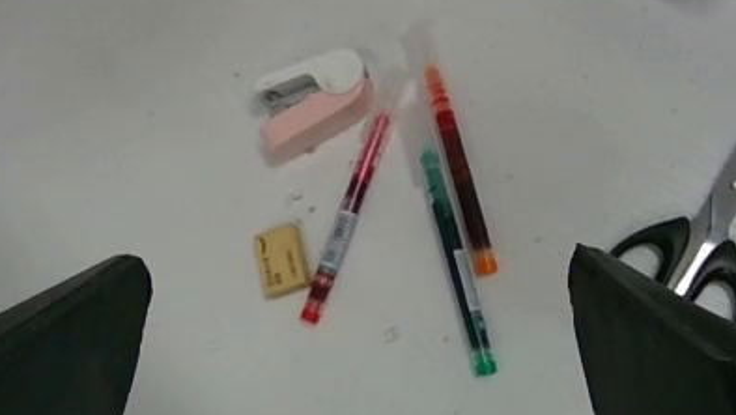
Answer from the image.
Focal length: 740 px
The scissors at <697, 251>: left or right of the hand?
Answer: Right.
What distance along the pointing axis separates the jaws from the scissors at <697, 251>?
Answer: 0.103 meters.
